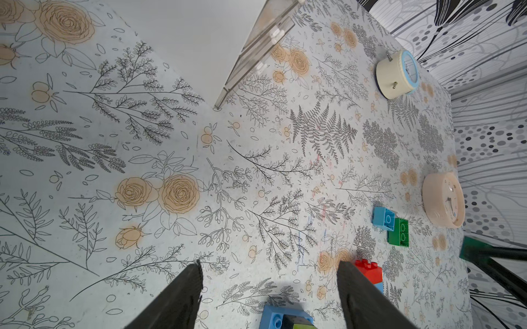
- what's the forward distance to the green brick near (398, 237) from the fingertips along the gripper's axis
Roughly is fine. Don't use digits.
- Seven inches
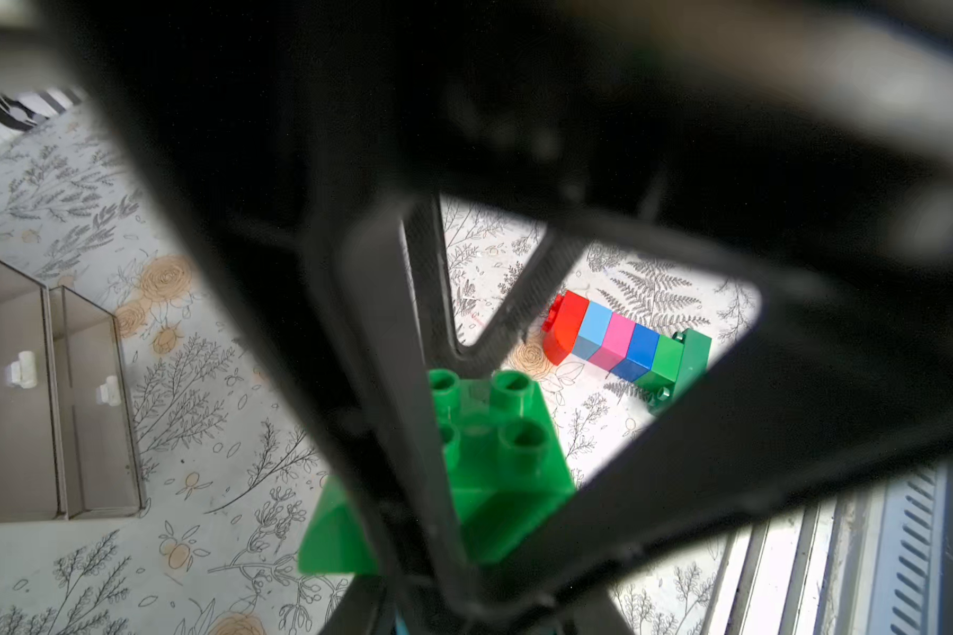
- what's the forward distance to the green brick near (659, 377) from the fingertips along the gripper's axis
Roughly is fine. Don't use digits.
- Six inches
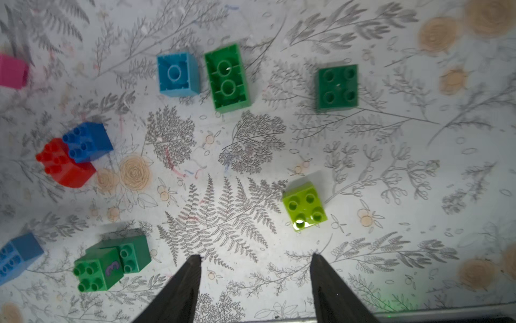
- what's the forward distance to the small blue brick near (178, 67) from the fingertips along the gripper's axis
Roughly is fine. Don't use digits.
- Five inches
